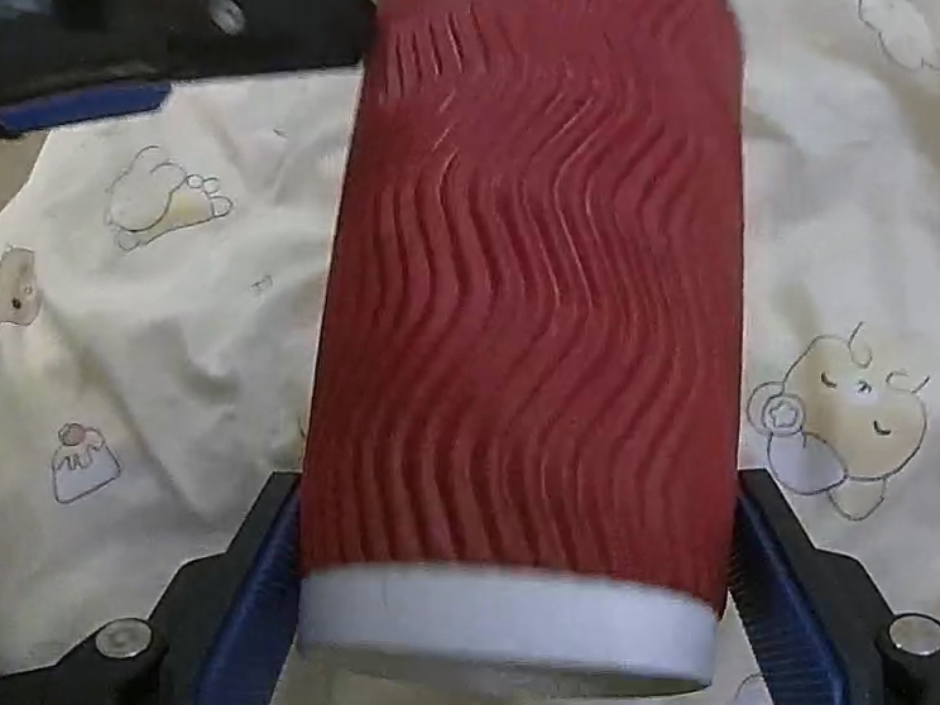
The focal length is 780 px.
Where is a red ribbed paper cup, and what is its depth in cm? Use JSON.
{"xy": [540, 257], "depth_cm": 9.7}
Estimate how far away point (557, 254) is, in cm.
9.7
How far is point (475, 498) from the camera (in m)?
0.087
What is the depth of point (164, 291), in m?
0.273
